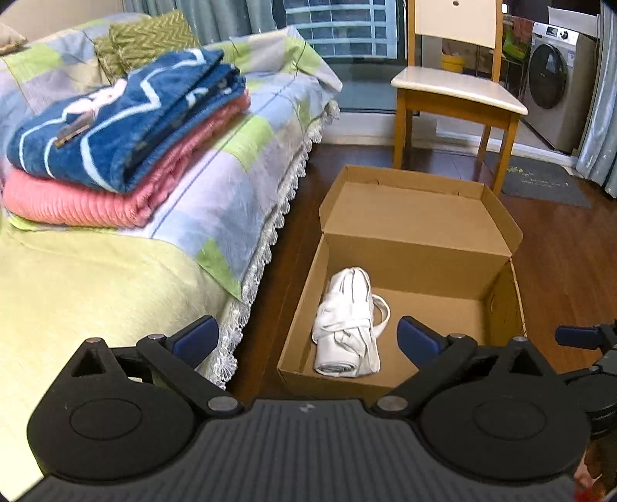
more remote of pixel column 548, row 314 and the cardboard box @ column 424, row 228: pixel column 548, row 314
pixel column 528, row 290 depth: 26 inches
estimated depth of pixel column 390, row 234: 19 inches
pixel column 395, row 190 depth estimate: 24 inches
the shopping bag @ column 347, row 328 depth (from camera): 17 inches
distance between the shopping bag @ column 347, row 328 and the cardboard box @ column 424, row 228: 9 inches
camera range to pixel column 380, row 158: 49 inches
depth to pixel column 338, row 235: 19 inches
